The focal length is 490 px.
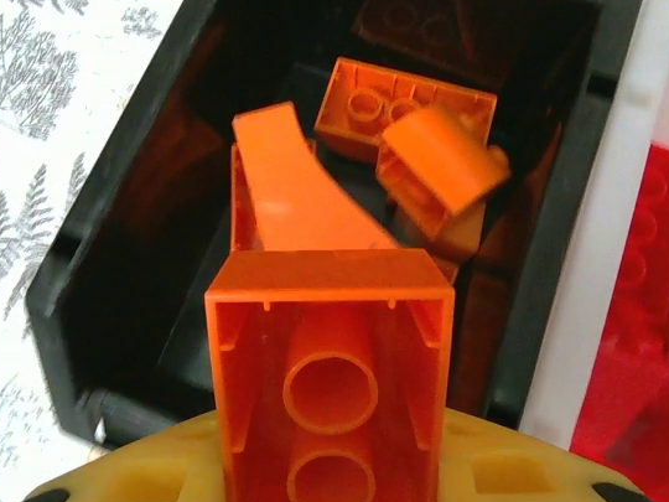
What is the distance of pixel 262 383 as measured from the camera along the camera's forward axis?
0.09 meters

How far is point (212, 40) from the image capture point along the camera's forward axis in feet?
0.46

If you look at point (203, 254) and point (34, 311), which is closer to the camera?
point (34, 311)

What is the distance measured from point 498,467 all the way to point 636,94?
105 mm

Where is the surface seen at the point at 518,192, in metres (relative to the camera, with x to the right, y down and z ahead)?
(0.055, -0.017, 0.145)

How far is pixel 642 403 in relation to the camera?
0.14m

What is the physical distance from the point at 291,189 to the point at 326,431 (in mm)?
85

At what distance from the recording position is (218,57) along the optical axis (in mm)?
147

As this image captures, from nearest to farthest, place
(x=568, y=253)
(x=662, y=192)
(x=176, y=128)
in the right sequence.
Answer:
(x=568, y=253)
(x=176, y=128)
(x=662, y=192)

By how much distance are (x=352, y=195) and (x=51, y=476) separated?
0.524 feet

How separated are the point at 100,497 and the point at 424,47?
162 mm

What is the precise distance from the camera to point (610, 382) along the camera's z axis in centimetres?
13.8

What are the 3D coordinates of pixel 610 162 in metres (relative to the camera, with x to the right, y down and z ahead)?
(0.069, -0.022, 0.122)

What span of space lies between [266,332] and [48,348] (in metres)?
0.08

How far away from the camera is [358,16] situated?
0.17 meters

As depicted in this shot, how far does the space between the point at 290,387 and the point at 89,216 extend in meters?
0.08

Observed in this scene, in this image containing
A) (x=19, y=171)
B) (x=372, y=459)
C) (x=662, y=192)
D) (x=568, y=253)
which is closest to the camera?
(x=372, y=459)

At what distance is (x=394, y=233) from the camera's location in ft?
0.63

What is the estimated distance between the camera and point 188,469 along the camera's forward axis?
0.226 feet

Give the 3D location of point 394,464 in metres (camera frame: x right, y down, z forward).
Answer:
(0.010, 0.037, 0.083)

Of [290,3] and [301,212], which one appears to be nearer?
[301,212]

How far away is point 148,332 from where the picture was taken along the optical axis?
0.17m

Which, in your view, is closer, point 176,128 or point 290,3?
point 176,128
